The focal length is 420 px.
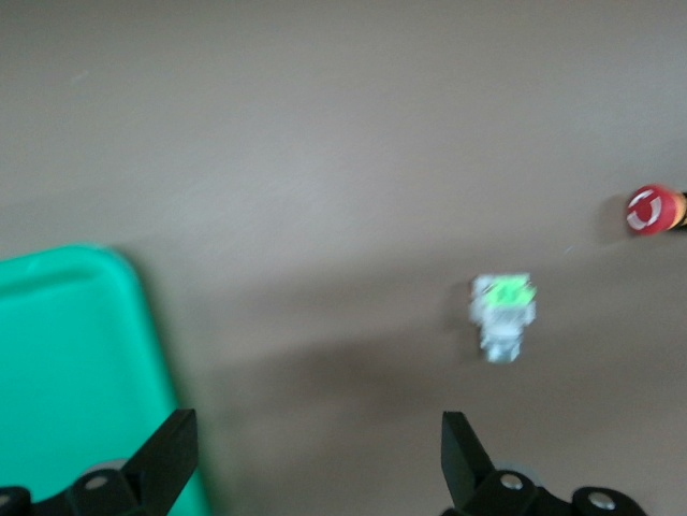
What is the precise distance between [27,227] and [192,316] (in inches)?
5.31

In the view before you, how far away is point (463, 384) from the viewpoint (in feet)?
1.102

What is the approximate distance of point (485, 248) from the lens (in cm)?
33.0

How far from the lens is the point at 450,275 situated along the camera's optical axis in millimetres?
329

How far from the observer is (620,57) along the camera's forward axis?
1.074ft

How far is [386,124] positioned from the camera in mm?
317

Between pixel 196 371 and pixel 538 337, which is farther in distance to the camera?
pixel 538 337

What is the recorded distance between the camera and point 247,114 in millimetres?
308

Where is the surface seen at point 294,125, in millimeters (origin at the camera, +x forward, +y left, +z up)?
(311, 39, 103)

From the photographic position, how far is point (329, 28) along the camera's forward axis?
1.012 feet

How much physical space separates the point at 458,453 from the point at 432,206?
8.91 inches

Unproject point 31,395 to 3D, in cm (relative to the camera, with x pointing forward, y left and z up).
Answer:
(30.7, 23.5, -9.8)

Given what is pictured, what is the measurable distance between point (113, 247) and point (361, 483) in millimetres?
266

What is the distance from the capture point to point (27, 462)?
0.310 m

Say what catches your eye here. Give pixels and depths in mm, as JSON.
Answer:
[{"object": "tray", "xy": [63, 367], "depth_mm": 308}]

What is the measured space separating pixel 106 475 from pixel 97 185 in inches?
10.07

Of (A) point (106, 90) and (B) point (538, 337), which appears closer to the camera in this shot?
(A) point (106, 90)
